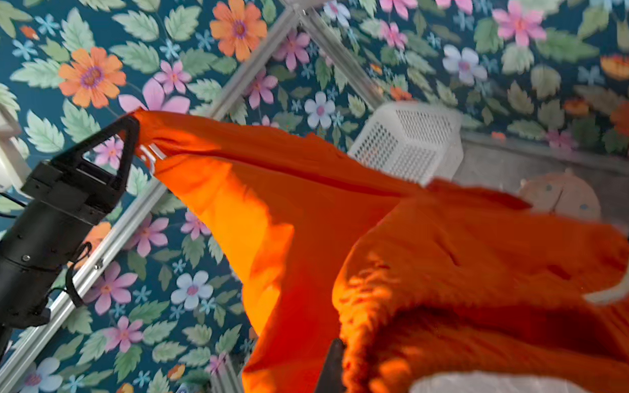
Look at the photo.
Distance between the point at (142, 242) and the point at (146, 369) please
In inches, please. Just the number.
11.5
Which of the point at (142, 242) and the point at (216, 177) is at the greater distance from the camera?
point at (142, 242)
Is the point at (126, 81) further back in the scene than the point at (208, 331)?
no
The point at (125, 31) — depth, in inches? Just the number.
26.0
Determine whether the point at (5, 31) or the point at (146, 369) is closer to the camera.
point at (5, 31)
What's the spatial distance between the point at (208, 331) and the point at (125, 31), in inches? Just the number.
26.1
